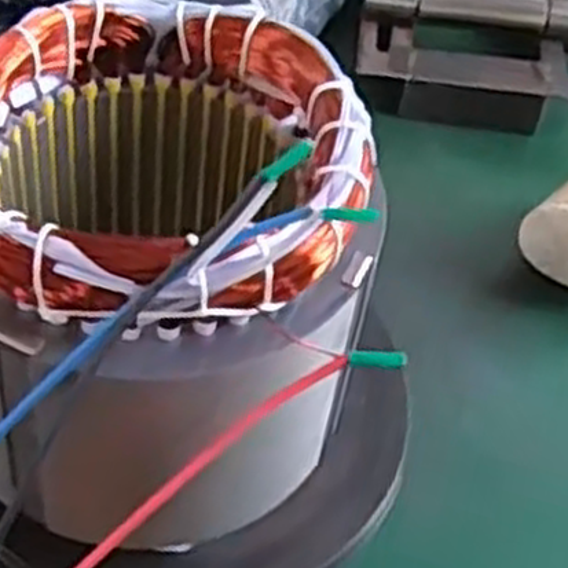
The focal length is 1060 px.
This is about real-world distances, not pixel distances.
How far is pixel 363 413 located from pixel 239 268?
177 mm

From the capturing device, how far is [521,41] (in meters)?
0.62

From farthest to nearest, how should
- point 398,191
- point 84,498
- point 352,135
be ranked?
point 398,191
point 84,498
point 352,135

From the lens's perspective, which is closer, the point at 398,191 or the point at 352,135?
the point at 352,135

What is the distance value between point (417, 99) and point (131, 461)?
312 mm

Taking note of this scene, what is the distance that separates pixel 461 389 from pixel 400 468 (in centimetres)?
6.1

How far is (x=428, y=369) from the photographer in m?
0.50

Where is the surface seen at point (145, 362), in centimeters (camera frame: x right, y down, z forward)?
(-4.1, 2.3, 31.6)

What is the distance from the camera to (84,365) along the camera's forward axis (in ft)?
0.98

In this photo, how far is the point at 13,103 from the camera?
364 millimetres

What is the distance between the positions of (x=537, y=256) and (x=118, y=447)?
0.807 ft

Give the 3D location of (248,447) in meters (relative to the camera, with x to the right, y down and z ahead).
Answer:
(-0.013, 0.057, 0.380)

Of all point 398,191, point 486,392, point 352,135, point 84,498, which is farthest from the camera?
point 398,191

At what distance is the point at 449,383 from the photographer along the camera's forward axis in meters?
0.49

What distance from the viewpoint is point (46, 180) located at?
0.39 metres

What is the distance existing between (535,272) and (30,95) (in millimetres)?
274

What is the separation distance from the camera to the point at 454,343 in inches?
19.97

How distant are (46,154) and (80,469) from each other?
113mm

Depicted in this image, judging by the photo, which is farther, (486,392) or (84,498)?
(486,392)

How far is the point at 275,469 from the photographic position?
0.39 meters

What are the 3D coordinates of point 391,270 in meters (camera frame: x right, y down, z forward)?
(0.052, -0.007, 0.526)

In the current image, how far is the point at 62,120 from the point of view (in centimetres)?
38.3

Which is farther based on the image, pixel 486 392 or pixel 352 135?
pixel 486 392
